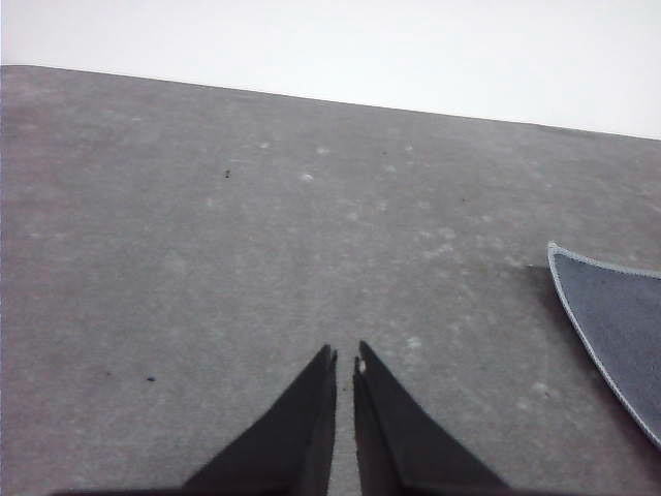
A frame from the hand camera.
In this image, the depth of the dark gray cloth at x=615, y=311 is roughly 14in.
